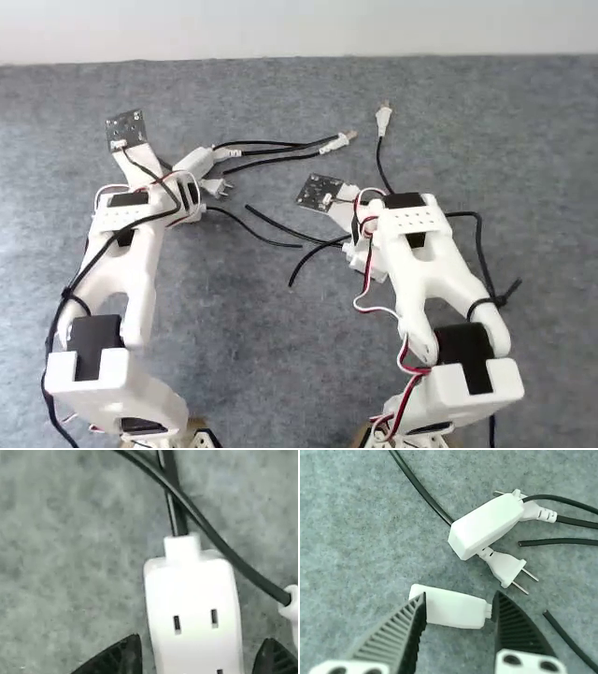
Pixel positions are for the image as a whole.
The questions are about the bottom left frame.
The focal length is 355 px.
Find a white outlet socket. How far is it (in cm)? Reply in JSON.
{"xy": [195, 630], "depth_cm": 11.6}
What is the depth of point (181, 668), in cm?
12.0
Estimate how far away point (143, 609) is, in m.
0.133
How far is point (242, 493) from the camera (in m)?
0.122
